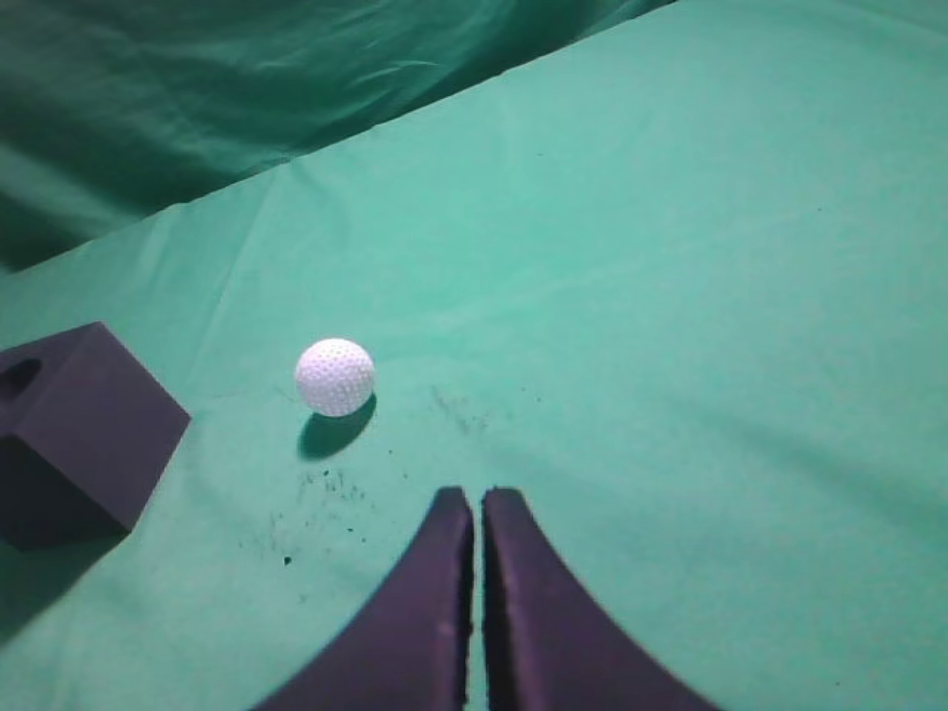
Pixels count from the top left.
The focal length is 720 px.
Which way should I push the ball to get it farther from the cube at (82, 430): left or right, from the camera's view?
Right
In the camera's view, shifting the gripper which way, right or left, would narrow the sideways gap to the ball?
Left
